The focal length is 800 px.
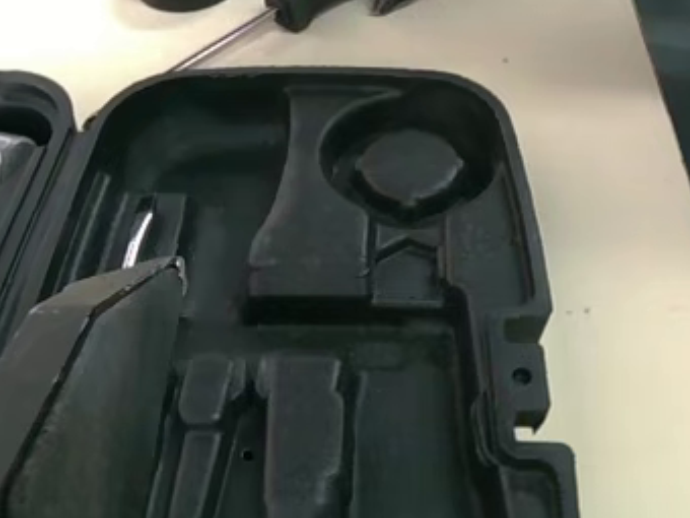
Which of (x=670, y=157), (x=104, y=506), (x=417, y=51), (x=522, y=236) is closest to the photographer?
(x=104, y=506)

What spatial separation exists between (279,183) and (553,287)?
0.10 metres

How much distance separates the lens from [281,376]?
0.672ft

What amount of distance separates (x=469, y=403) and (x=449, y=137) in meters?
0.10

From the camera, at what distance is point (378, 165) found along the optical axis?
0.26m

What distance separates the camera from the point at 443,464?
0.667 feet

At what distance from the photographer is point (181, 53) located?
1.061ft

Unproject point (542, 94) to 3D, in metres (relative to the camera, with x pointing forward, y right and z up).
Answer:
(0.299, 0.075, 0.063)

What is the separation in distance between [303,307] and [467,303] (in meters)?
0.05

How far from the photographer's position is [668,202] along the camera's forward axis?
259mm

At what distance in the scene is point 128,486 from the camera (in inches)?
3.29

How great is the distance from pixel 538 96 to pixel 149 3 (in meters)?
0.17

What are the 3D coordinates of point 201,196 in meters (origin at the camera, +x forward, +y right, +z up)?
(0.263, -0.046, 0.021)

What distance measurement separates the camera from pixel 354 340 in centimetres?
23.0

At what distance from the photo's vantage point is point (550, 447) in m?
0.18

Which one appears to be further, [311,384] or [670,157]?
[670,157]

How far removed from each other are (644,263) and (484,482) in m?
0.09

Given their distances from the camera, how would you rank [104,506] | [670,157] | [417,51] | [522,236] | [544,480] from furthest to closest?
[417,51] → [670,157] → [522,236] → [544,480] → [104,506]

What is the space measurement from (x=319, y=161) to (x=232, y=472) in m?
0.10

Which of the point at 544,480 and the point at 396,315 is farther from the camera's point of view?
the point at 396,315

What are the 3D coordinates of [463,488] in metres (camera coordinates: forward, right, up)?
(0.198, 0.030, -0.057)

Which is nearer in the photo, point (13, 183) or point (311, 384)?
point (311, 384)

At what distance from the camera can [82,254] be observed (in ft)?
0.78
